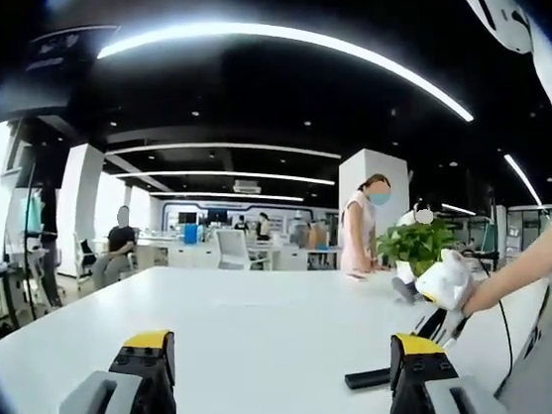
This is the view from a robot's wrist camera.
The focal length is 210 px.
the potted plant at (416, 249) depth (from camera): 0.645 m
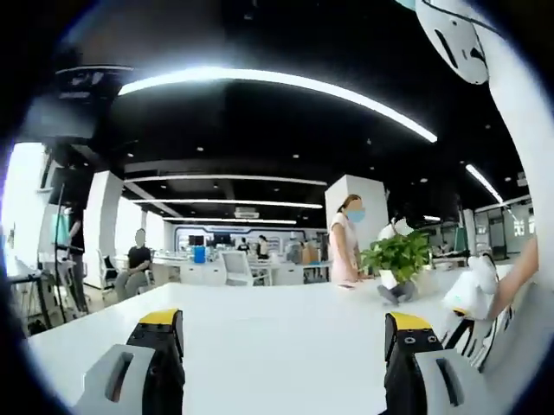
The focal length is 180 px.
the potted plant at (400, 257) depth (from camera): 0.681 m
